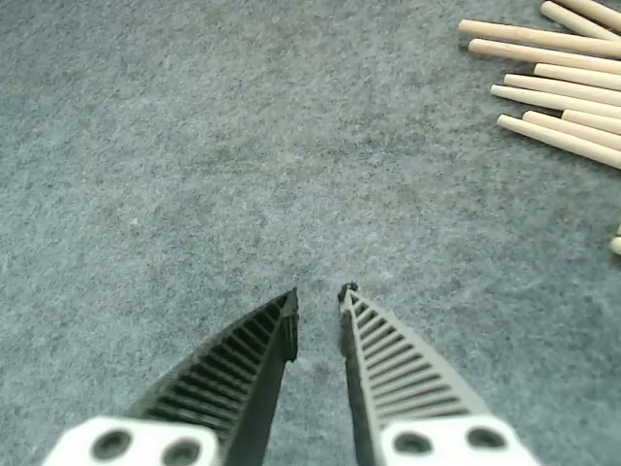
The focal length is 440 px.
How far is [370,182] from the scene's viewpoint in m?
0.189

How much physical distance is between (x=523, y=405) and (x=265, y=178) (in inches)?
5.45

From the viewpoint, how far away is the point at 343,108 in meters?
0.210

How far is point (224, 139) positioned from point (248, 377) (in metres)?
0.160

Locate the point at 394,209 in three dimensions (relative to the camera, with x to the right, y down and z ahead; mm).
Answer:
(35, -9, 181)

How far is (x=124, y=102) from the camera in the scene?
0.877ft

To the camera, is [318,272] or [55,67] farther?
[55,67]

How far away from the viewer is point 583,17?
18.4 centimetres

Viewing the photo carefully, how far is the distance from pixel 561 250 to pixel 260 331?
0.365 ft

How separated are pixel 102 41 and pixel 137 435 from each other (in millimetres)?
305

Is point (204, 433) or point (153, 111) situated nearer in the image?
point (204, 433)

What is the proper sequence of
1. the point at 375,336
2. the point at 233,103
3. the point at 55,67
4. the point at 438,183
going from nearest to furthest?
the point at 375,336 < the point at 438,183 < the point at 233,103 < the point at 55,67

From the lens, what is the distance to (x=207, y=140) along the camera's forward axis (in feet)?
0.759

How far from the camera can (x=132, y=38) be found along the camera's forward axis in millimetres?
291

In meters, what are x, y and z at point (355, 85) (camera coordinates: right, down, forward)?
(0.022, -0.071, 0.213)

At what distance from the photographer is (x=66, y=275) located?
0.227 meters

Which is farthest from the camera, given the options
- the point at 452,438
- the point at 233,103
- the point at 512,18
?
the point at 233,103

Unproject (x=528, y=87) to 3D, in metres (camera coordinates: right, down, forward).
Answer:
(0.089, -0.059, 0.180)

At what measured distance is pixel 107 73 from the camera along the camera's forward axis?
0.936ft

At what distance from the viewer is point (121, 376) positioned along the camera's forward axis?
7.57 inches

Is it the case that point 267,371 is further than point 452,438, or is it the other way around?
point 267,371

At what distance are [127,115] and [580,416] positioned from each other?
0.859 feet

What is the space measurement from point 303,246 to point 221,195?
5.3 centimetres
